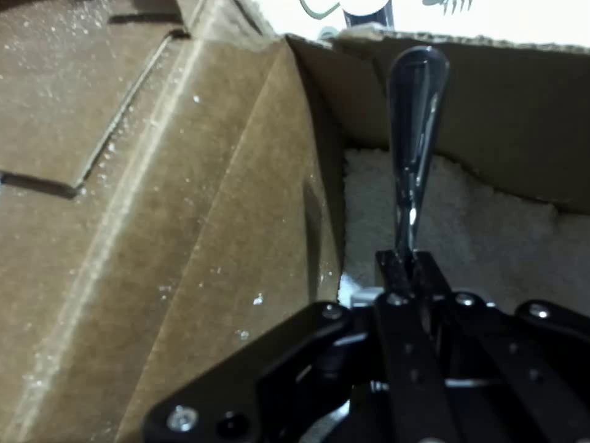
Q: Camera-to-point (122, 38) range (centimetres)? Leave out the unit.
A: 13.7
Q: Let me know the depth of point (190, 75). I need it in centimetres. Leave out the unit.
A: 12.7
Q: Can you see whether point (7, 358) or point (440, 39) is farther from the camera?
A: point (440, 39)
Q: From where the camera stands, is point (335, 240) or point (7, 416) closer?
A: point (7, 416)
Q: How far does point (131, 277) lie from the point of view of this shot (centimetres)? Leave out the unit.
A: 12.2
Q: What's the 3D distance point (131, 277) to point (7, 416) (centimetres)? Leave out the unit.
A: 4.0
